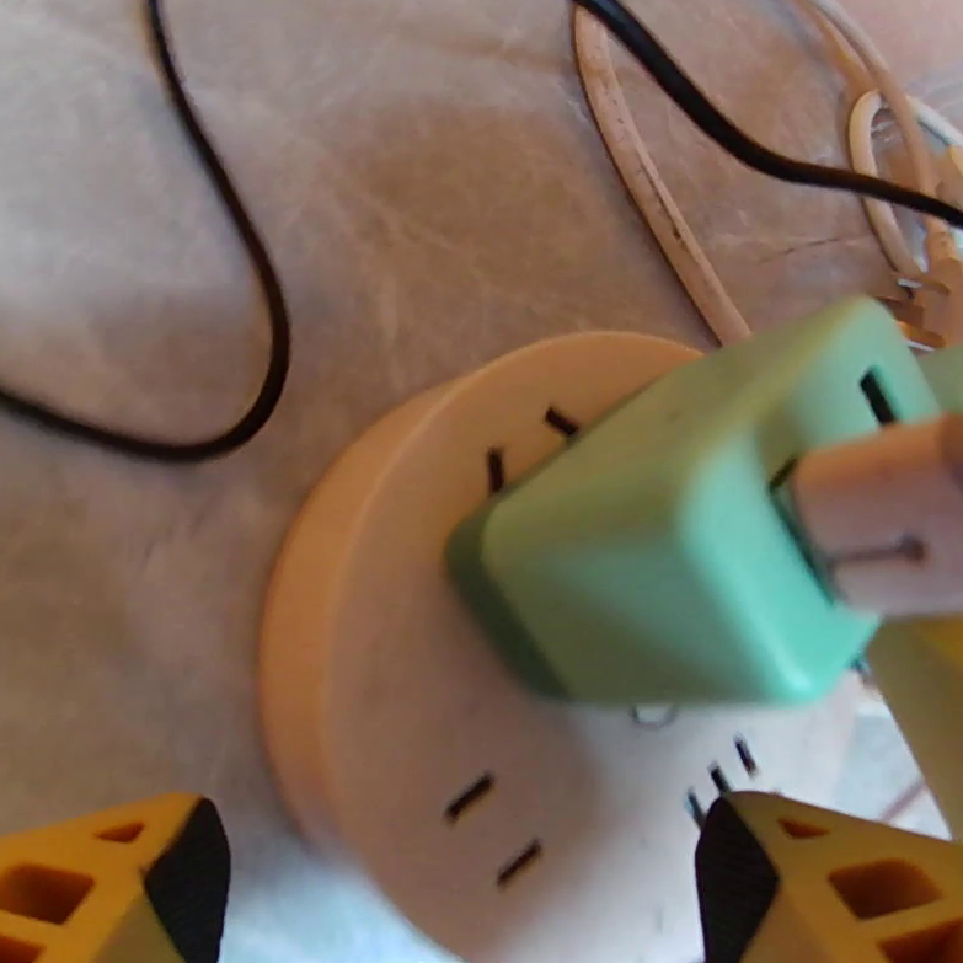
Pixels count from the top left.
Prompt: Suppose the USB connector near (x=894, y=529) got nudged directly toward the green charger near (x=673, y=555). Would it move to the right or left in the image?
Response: left

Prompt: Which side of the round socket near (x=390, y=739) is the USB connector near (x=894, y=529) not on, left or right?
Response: left

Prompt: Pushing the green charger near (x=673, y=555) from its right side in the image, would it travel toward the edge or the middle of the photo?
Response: the middle

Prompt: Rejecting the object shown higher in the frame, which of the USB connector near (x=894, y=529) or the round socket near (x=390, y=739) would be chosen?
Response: the round socket

